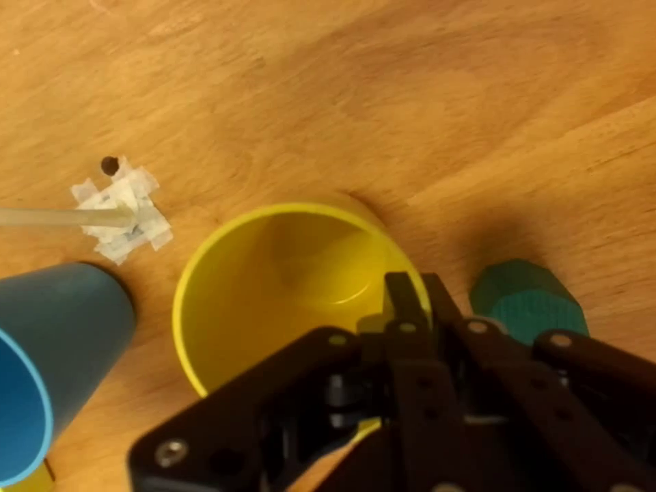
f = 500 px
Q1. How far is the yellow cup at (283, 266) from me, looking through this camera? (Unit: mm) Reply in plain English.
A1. Seen from the camera, the yellow cup at (283, 266) lies at a depth of 223 millimeters.

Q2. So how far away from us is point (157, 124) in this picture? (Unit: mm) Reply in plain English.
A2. Point (157, 124) sits 228 millimeters from the camera.

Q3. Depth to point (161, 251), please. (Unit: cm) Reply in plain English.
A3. Point (161, 251) sits 24.5 centimeters from the camera.

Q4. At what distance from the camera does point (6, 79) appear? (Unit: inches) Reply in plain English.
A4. The depth of point (6, 79) is 9.1 inches.

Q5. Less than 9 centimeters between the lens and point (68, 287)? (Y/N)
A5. N

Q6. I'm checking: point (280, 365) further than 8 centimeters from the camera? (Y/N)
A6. Y

